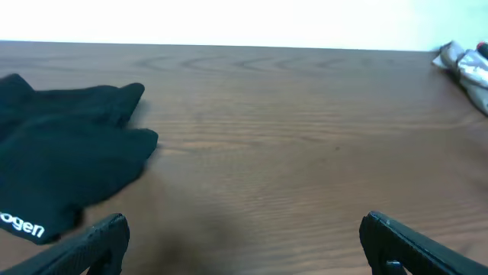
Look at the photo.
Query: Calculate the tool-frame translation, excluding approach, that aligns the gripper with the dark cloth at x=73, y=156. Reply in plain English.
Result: The alignment correction needed for the dark cloth at x=73, y=156 in the gripper frame is 15.7 cm left and 4.2 cm down.
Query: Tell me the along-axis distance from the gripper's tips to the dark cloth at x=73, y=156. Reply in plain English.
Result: In the gripper's forward direction, the gap from the tips to the dark cloth at x=73, y=156 measures 12.3 cm.
